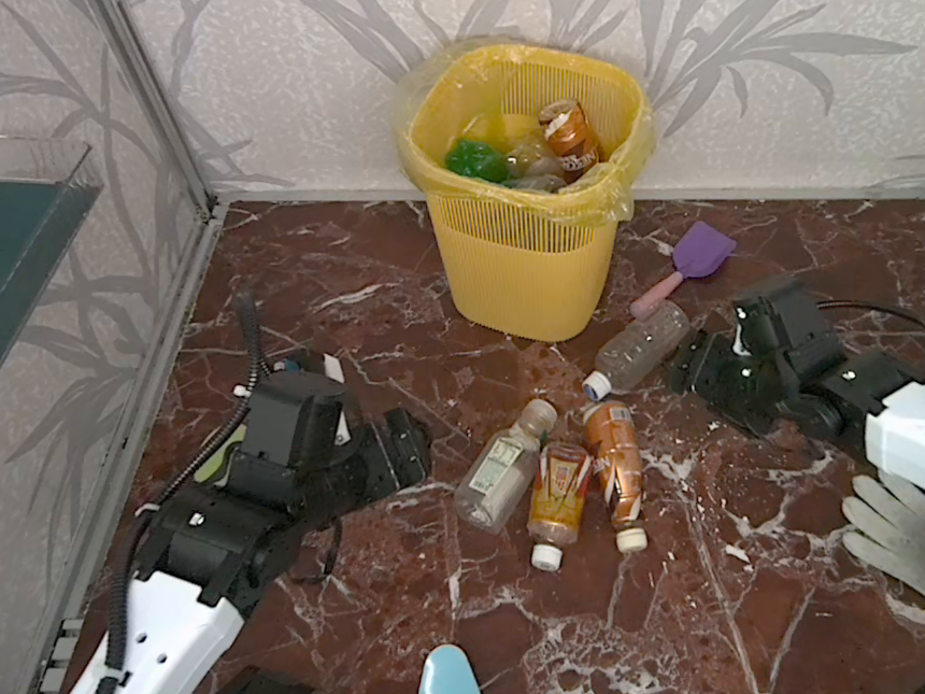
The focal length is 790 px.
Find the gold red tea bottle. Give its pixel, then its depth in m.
(559, 482), 0.880 m
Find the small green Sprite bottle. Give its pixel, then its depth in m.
(478, 158), 1.002 m
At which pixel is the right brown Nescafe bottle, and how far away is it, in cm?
(573, 142), 100.9 cm
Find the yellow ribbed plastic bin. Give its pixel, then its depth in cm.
(534, 253), 90.3 cm
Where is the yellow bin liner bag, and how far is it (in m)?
(447, 85), 0.961 m
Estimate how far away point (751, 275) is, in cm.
115.2
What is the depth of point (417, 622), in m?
0.837
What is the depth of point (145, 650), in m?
0.463
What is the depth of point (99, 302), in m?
1.015
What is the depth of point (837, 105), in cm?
117.4
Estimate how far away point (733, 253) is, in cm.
115.3
